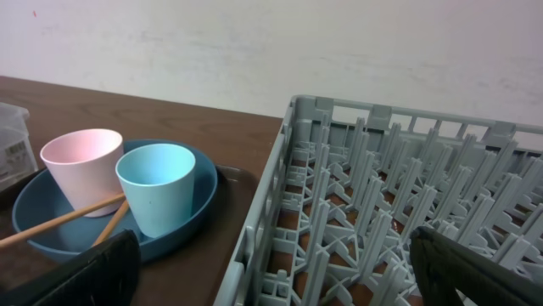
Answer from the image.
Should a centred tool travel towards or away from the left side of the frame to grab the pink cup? towards
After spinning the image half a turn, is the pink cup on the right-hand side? yes
